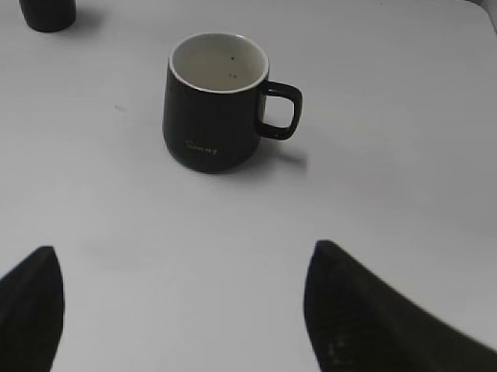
Depth-wise, along the approach, the handle lies in front of the fingers by 264 mm.
The forward distance from the fingertips along the gripper's axis to the mug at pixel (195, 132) is 257 mm.
For the fingers to line up with the mug, the hand should shift 11 mm right.
The side-to-side move that centers the gripper on the handle is 71 mm right.
